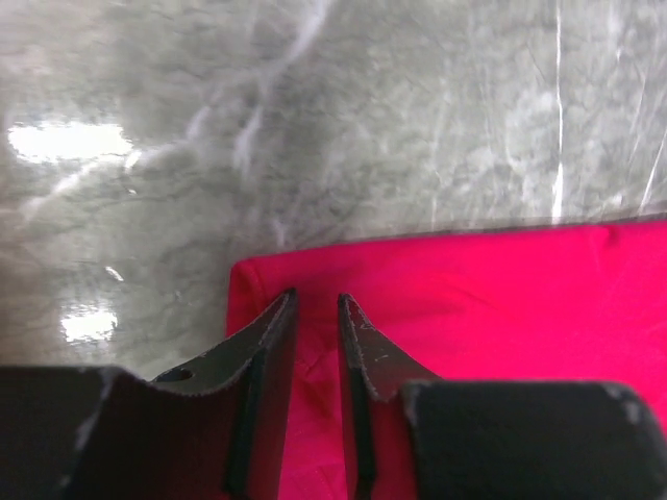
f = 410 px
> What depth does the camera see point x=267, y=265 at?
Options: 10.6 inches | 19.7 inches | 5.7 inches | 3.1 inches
5.7 inches
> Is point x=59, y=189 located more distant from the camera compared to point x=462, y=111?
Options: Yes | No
No
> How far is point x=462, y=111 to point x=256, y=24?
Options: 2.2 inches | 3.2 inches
3.2 inches
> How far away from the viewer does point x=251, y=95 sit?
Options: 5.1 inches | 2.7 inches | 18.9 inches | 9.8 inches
5.1 inches
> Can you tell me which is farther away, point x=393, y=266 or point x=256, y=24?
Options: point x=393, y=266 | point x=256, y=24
point x=393, y=266
